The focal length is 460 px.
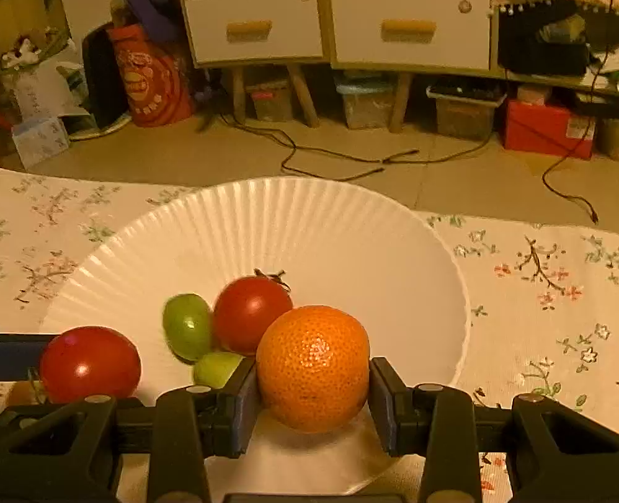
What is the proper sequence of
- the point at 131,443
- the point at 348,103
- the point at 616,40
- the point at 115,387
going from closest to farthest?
the point at 131,443 < the point at 115,387 < the point at 616,40 < the point at 348,103

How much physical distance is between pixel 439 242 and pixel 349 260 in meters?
0.051

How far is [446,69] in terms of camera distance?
0.961 meters

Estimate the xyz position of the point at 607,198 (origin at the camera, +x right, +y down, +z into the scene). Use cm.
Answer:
(64.3, -11.8, 84.4)

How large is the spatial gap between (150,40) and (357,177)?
2.482ft

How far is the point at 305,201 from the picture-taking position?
27.5cm

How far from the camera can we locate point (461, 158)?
1017mm

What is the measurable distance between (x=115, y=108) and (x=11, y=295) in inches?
50.32

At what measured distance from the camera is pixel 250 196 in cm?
28.3

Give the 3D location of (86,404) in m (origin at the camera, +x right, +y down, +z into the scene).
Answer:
(-0.047, 0.032, 0.086)

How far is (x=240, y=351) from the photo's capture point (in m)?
0.213

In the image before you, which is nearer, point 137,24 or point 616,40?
point 616,40

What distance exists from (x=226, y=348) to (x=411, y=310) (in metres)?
0.091

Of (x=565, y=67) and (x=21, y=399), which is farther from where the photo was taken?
(x=565, y=67)

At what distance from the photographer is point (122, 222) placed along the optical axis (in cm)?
34.4

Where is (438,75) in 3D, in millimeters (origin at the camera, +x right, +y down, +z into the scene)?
(308, -423, 1025)

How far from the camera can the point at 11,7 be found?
1.329 m

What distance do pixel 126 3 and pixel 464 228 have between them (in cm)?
126.9

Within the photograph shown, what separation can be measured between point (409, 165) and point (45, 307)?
0.874 metres

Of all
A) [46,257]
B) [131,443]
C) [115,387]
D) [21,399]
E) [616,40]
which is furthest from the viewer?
[616,40]

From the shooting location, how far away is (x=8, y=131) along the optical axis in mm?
1367

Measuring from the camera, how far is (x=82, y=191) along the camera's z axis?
0.393m

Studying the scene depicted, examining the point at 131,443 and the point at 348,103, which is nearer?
the point at 131,443
